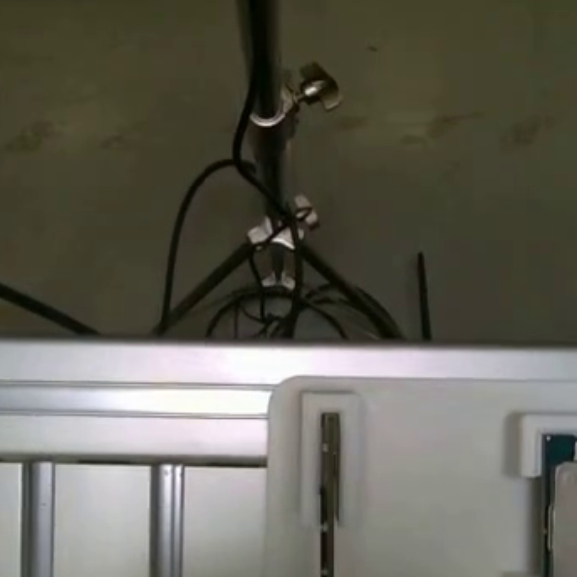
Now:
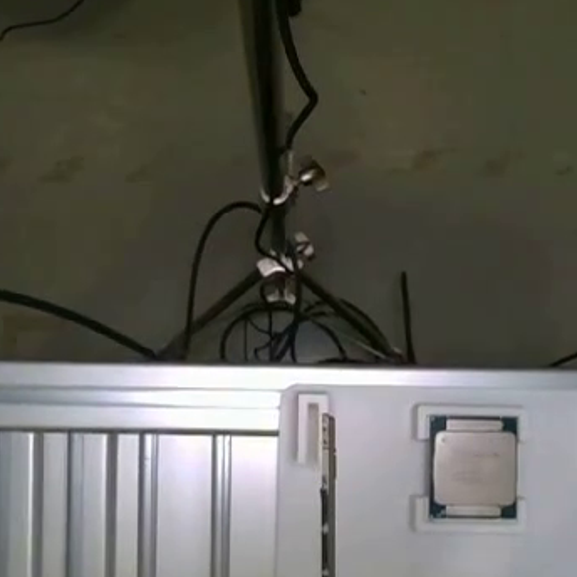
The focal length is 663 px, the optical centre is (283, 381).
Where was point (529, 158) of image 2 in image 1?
[561, 124]
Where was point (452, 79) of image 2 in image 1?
[473, 34]
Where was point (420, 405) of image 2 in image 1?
[523, 413]
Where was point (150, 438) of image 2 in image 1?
[40, 471]
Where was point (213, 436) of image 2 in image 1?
[152, 468]
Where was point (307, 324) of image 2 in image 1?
[309, 313]
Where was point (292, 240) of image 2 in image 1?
[291, 206]
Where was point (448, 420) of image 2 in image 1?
out of view
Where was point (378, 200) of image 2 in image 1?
[389, 171]
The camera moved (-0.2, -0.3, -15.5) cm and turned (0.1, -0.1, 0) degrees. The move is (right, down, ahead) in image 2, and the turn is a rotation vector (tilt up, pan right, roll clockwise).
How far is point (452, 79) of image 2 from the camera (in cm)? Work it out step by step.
In image 1: (473, 34)
Lens distortion: small
Corrected for the turn = (473, 34) rotated by (-0.1, 0.1, 0) degrees = (474, 35)
Parallax in y = 35 - 79 = -44 px
Pixels from centre = 35 - 381 = -346 px
Depth = (focal length * move down - pixels from centre * move ahead) / parallax = (663 * (-0.3) - (-346) * (-15.5)) / (-44) = (-198.9 - 5363) / (-44) = -5561.9 / (-44) = 126.4 cm
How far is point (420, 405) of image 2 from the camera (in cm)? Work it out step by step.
In image 1: (523, 413)
Lens distortion: small
Corrected for the turn = (523, 413) rotated by (-0.1, 0.1, 0) degrees = (524, 414)
Parallax in x = 524 - 420 = 104 px
Pixels from centre = 524 - 283 = 241 px
Depth = (focal length * move right - pixels from centre * move ahead) / parallax = (663 * (-0.2) - 241 * (-15.5)) / 104 = (-132.6 - (-3735.5)) / 104 = 3602.9 / 104 = 34.6 cm
